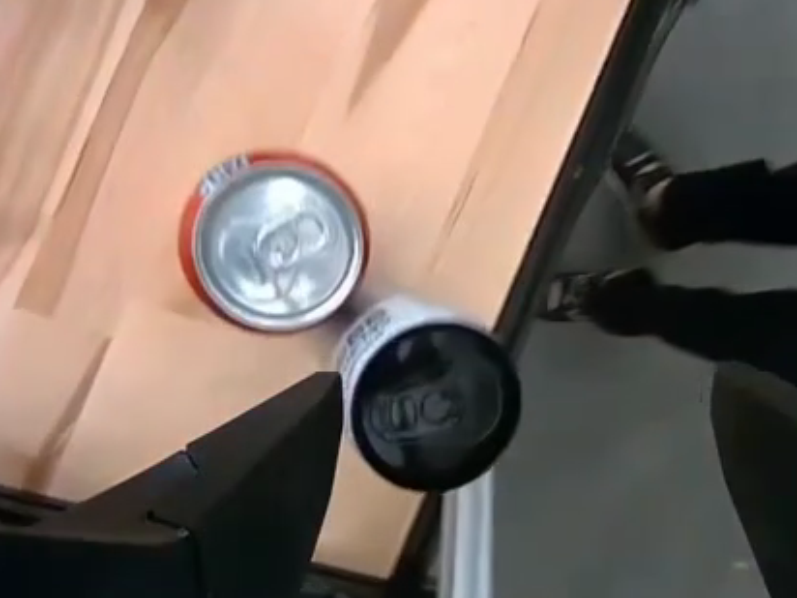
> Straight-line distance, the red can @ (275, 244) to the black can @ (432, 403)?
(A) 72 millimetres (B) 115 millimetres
A
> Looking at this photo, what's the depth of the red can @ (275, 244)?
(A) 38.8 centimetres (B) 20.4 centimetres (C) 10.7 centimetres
B
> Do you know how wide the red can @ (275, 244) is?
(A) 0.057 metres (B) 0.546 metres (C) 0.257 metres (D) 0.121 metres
A
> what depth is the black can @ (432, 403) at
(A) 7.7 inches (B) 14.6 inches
A
